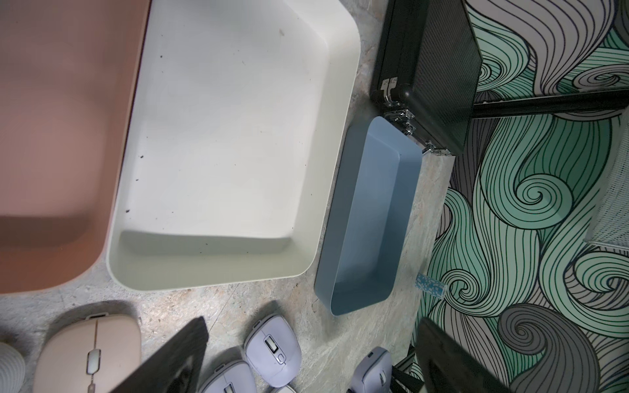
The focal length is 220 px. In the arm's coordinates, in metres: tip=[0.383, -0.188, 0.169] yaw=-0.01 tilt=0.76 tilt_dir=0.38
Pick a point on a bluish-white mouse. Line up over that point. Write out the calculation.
Bluish-white mouse: pixel (272, 346)
Where the gripper would land: (202, 231)
Offset right in the picture ≈ 0.057 m
Offset up in the picture ≈ -0.139 m
Picture right, in the arm's axes = (cos(yaw), sin(yaw)) = (cos(-0.01), sin(-0.01)) = (1.000, -0.010)
Picture up, in the arm's axes = (-sin(yaw), cos(yaw)) = (0.010, 1.000)
Move = offset right × picture right + offset up × picture up = 0.057 × (1.000, -0.010) + (-0.139) × (0.010, 1.000) = (0.056, -0.140) m
New position = tip + move = (0.383, -0.188) + (0.056, -0.140) = (0.439, -0.328) m
Distance to move = √(0.056² + (-0.140)²) = 0.151 m
Lined up to begin with (within 0.02 m)? 0.151 ≥ 0.02, so no
